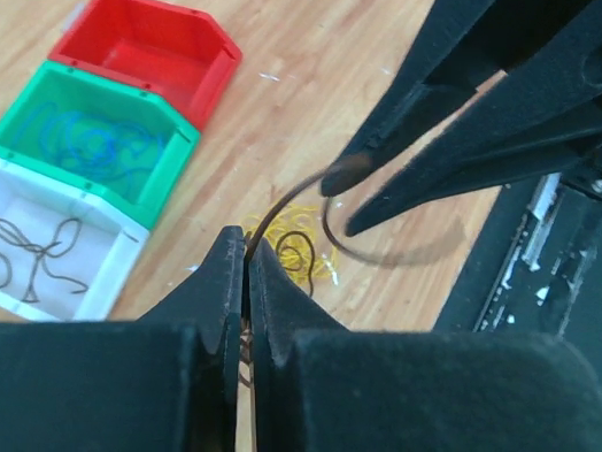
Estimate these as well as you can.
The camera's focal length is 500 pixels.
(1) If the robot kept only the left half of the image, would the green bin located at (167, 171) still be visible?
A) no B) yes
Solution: B) yes
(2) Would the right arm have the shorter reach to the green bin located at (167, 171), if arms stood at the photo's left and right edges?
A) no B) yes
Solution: A) no
